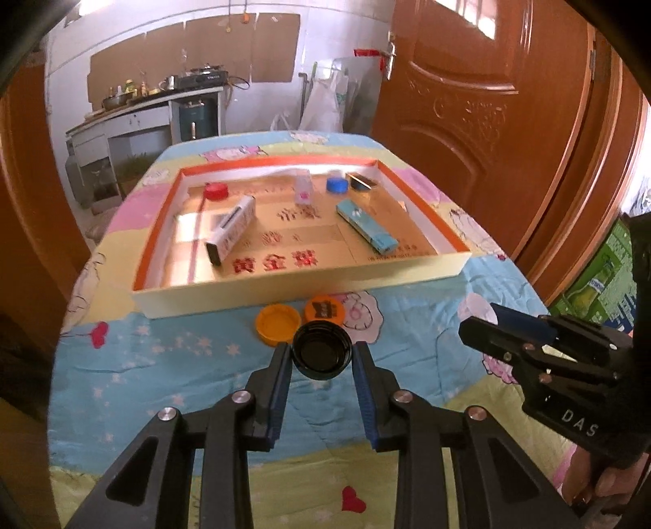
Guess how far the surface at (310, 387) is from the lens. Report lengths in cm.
Depth: 14.9 centimeters.
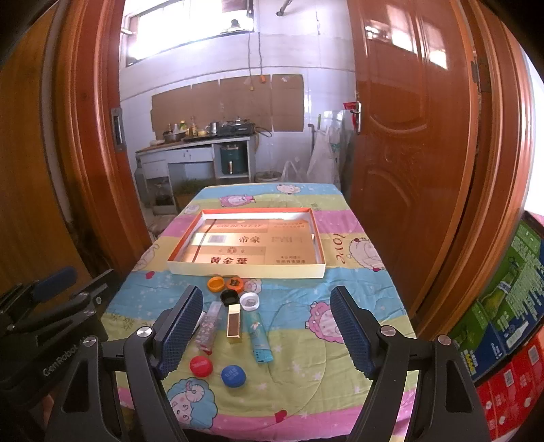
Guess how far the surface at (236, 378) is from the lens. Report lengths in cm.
Depth: 20.6 centimeters.
